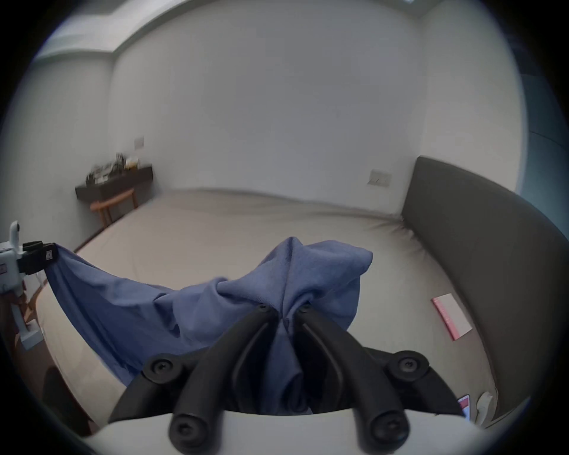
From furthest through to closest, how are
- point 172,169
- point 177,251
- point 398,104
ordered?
1. point 172,169
2. point 398,104
3. point 177,251

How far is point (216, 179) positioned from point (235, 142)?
1.088 feet

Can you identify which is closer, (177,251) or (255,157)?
(177,251)

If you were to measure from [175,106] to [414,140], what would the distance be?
1885 millimetres

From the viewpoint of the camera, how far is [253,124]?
1015mm

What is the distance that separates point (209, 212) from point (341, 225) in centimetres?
78.8

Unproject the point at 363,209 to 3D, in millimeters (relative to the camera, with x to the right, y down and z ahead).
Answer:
(593, -137, 1175)

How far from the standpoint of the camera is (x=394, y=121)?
84.7 cm

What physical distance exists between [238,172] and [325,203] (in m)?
0.691

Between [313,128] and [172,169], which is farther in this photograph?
[172,169]

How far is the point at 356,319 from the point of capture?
1.403 feet

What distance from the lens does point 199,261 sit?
1.957 feet

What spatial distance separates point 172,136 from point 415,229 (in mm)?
2005

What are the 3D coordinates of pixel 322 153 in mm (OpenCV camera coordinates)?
(263, -505, 1060)

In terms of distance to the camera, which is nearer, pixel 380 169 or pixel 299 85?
pixel 299 85

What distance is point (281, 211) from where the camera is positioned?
3.382ft

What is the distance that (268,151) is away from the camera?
3.613 ft

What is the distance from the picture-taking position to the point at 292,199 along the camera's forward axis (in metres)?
1.208

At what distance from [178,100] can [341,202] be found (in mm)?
1567

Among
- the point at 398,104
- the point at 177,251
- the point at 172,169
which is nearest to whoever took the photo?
the point at 177,251

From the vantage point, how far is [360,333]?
38.6 centimetres

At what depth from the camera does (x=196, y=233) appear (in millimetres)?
755

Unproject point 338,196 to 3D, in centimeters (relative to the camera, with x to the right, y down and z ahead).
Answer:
(40.0, -23.4, 118.6)
